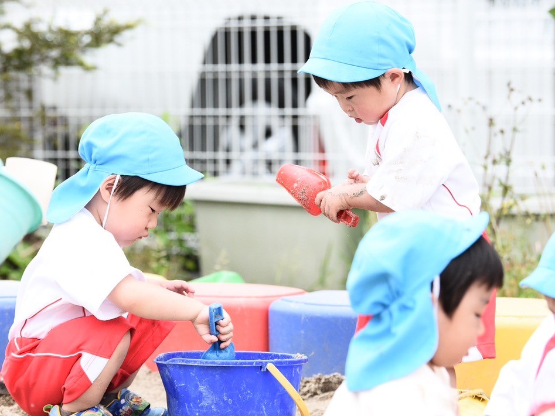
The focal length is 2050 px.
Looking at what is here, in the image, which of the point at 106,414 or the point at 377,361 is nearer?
the point at 377,361

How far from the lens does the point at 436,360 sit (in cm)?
383

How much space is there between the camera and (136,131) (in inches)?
233

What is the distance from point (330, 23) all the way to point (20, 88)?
7.56 metres

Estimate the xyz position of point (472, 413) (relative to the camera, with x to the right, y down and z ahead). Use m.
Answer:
(0.52, 0.56, 5.54)

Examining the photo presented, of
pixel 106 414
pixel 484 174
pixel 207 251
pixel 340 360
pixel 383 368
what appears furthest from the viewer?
pixel 207 251

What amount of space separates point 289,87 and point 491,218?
2738mm

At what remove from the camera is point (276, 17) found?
12.0 meters

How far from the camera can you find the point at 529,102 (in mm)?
11190

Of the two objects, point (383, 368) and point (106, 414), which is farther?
point (106, 414)

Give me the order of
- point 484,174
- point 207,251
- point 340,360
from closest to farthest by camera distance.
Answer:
point 340,360, point 484,174, point 207,251

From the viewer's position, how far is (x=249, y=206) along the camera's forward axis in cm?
1147

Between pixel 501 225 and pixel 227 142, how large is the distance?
110 inches

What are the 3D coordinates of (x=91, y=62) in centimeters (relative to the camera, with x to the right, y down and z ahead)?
(-118, -93, 1304)

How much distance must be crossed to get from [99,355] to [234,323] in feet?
6.44

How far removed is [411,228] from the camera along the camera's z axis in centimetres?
368

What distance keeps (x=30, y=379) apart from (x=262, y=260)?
5.72 metres

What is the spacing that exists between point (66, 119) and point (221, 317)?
753cm

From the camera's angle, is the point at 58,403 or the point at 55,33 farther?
the point at 55,33

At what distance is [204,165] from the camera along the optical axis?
41.3 ft

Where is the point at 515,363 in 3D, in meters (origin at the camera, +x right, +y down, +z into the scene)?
(0.54, 0.35, 4.65)

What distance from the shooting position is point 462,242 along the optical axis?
3.73 metres

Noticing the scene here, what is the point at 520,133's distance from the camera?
11.2 meters
